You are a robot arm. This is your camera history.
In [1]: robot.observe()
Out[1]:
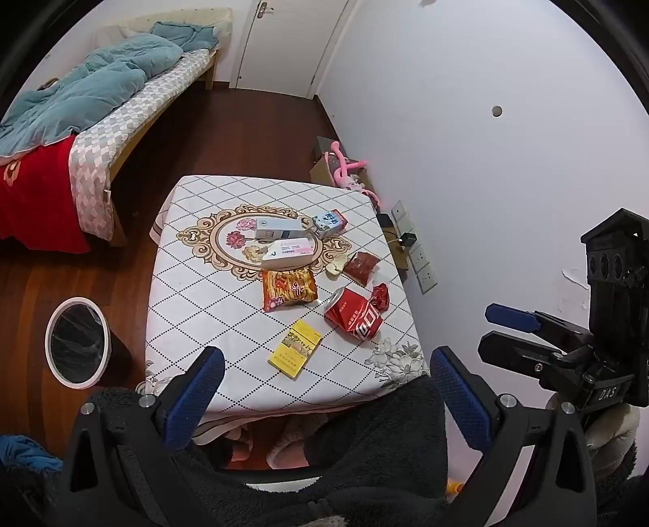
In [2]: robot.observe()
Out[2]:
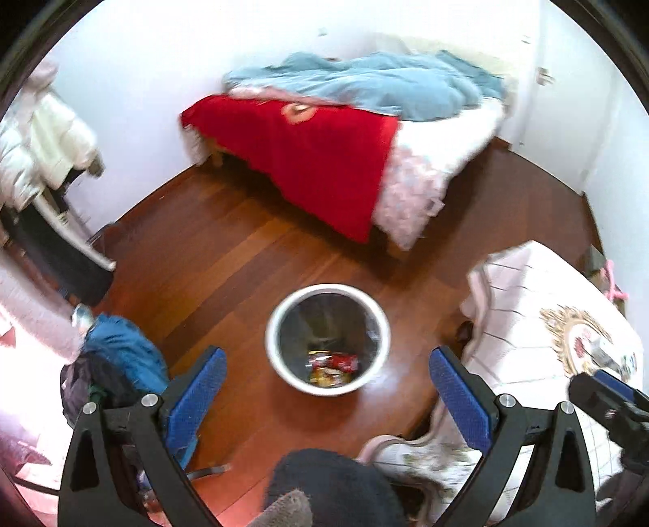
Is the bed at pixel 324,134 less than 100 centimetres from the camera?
yes
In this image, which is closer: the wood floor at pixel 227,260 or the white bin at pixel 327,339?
the white bin
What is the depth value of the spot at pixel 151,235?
109.3 centimetres
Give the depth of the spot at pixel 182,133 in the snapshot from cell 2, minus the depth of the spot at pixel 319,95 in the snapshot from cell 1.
-89.8 centimetres
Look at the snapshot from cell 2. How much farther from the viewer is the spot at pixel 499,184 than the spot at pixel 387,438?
95.7 centimetres
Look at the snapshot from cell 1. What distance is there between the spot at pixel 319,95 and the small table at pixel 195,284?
253.7 centimetres
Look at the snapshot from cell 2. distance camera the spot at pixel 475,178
134.8 centimetres
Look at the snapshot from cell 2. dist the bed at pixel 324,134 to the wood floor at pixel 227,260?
61.8 centimetres
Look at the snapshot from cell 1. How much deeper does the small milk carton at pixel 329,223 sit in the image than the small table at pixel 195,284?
15.4 centimetres
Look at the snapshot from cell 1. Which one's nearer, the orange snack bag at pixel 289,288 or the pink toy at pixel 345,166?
the orange snack bag
